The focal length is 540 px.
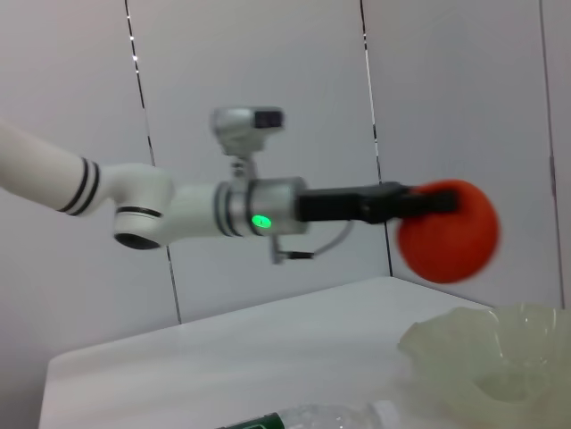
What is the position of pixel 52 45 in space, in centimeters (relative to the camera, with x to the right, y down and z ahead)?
(-35.3, -25.2, 80.6)

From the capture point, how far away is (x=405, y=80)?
87.0 cm

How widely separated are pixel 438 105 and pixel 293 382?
0.45 metres

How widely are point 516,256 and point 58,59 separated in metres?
0.71

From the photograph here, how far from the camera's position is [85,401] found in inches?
25.20

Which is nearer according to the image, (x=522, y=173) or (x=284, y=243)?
(x=522, y=173)

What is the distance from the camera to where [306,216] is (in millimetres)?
524

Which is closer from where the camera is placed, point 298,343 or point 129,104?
point 298,343

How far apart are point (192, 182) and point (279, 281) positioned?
0.770 ft

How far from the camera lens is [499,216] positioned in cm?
72.8

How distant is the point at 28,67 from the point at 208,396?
21.50 inches

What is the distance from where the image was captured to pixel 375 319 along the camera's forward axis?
0.79m

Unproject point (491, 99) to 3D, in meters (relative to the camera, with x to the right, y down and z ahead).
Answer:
(0.258, -0.150, 0.705)

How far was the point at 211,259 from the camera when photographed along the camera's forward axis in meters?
0.92

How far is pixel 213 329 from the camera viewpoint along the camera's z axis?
2.761ft

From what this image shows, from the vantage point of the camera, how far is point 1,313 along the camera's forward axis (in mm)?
814

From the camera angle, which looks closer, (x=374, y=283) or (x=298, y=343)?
(x=298, y=343)
